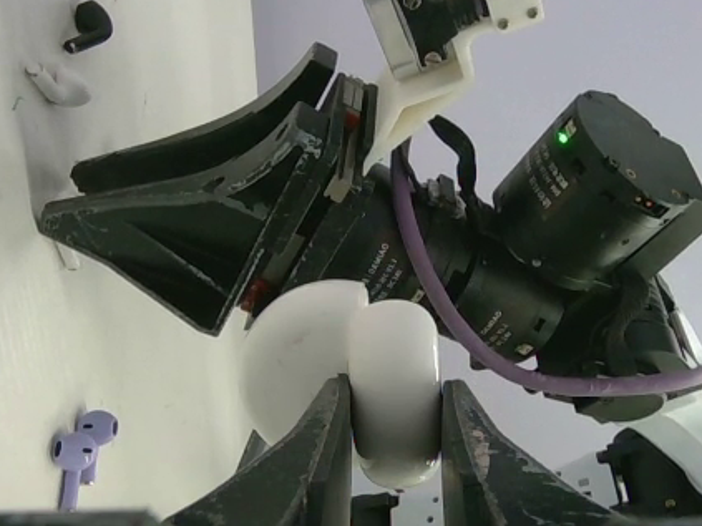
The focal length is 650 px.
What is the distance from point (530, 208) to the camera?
0.774 ft

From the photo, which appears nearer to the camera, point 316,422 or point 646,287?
point 316,422

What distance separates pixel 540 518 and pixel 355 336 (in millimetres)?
73

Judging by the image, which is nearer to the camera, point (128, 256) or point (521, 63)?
point (128, 256)

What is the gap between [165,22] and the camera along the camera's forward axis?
1.410 ft

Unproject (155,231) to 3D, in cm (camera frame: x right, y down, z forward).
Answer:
(-7.4, -1.2, 25.3)

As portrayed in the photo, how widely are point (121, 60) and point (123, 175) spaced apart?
0.346 feet

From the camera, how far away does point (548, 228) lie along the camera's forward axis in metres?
0.233

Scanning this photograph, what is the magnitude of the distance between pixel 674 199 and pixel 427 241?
0.301 ft

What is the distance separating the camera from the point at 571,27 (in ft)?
2.505

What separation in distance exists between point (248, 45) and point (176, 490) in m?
0.472

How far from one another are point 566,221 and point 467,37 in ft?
0.241

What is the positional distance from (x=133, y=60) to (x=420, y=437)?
1.012 ft

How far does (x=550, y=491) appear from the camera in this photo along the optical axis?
0.260 feet

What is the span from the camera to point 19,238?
248 millimetres

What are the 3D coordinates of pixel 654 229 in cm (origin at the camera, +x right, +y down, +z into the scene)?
(10.9, -1.2, 22.4)

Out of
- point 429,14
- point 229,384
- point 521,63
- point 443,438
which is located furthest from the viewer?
point 521,63

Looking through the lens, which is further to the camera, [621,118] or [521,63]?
[521,63]

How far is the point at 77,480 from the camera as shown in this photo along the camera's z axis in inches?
10.65

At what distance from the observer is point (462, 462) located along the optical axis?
0.314 feet

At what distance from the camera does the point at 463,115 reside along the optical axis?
0.795 meters

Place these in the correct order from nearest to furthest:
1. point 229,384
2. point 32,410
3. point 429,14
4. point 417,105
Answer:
point 429,14, point 417,105, point 32,410, point 229,384

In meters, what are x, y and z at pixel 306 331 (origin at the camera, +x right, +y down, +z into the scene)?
(-0.010, 0.016, 0.155)
